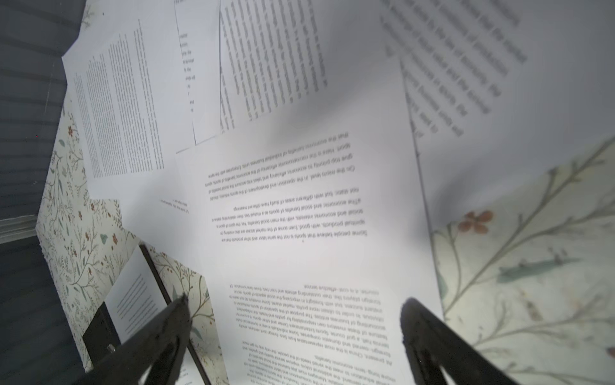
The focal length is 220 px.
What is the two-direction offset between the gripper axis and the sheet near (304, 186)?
Move the gripper 0.007 meters right and 0.020 meters up.
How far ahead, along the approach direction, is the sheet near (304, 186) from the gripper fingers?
Estimated 0.074 meters.
